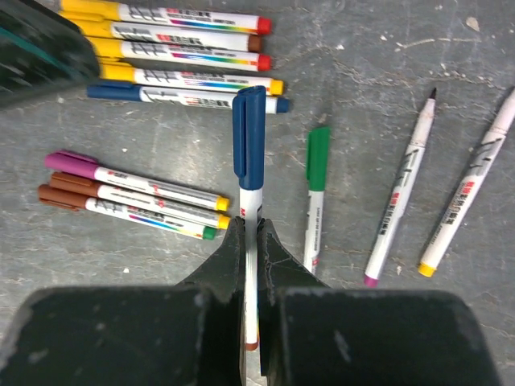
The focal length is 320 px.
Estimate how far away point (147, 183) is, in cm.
22.4
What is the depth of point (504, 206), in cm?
20.3
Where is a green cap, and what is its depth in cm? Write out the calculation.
Position in the image: (317, 156)
Edges: (314, 191), (319, 128)
Size in the image = √((319 - 314)² + (191 - 128)²) = 63 px
Actual size ≈ 4.0 cm
Depth = focal length × actual size / size in the image = 320 × 4.0 / 63 = 20.3 cm
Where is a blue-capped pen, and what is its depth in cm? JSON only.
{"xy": [249, 102], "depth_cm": 11.9}
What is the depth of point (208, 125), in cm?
21.9
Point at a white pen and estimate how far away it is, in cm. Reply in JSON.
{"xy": [487, 152], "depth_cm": 18.9}
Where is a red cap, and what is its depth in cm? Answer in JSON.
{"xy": [263, 60], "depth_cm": 19.6}
